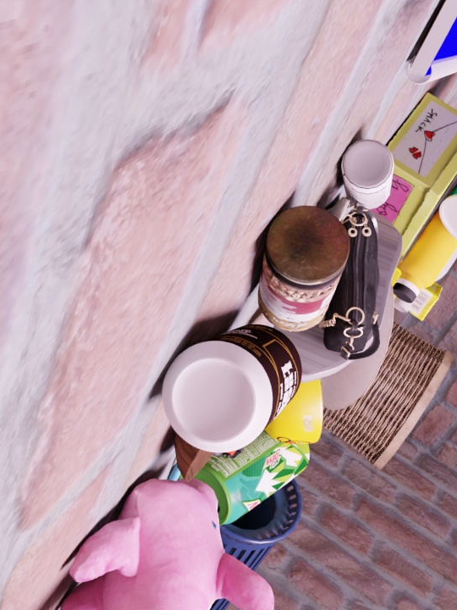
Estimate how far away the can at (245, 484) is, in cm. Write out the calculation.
Edges: (218, 508), (309, 444)
Real size across the line of sight ≈ 12.8 cm
Size in pixels = √((309 − 218)² + (508 − 444)²) = 111 px
Focal length ≈ 780 px
Distance = focal length × real size / size in pixels = 780 × 12.8 / 111 = 89.9 cm
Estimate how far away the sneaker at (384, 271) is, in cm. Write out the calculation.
Edges: (310, 206), (310, 380)
Real size across the line of sight ≈ 16.8 cm
Size in pixels = 380 − 206 = 174 px
Distance = focal length × real size / size in pixels = 780 × 16.8 / 174 = 75.3 cm
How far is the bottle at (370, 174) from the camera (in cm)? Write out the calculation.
Edges: (367, 139), (367, 209)
Real size across the line of sight ≈ 5.9 cm
Size in pixels = 209 − 139 = 70 px
Distance = focal length × real size / size in pixels = 780 × 5.9 / 70 = 65.7 cm
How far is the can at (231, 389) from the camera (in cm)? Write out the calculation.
Edges: (162, 385), (299, 385)
Real size across the line of sight ≈ 9.6 cm
Size in pixels = 299 − 162 = 137 px
Distance = focal length × real size / size in pixels = 780 × 9.6 / 137 = 54.7 cm
